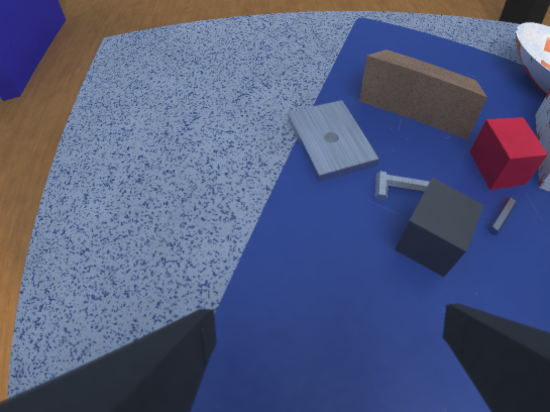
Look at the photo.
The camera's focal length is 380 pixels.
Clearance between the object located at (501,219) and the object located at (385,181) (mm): 42 mm
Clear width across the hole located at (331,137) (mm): 11 mm
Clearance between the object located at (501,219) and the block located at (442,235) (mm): 21 mm
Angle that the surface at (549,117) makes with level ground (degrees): 90 degrees
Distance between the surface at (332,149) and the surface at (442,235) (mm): 110 mm
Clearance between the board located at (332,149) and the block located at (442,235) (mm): 46 mm
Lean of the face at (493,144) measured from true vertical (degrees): 0 degrees
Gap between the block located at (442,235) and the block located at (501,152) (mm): 51 mm
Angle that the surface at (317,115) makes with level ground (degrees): 0 degrees
